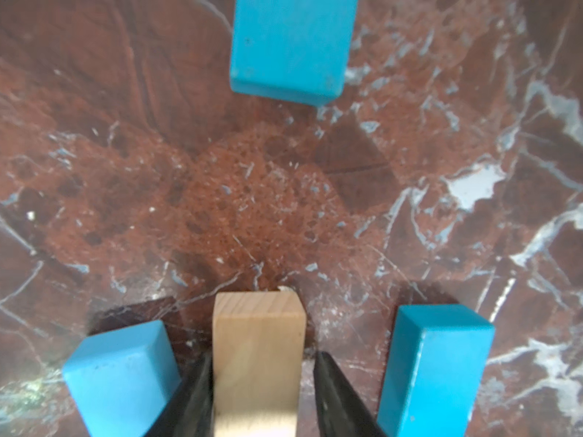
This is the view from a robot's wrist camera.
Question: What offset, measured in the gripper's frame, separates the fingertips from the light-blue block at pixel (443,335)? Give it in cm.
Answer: Move 6cm to the right, 2cm up and 0cm back.

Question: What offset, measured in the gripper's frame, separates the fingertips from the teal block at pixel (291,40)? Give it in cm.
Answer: Move 1cm to the right, 10cm up and 1cm forward.

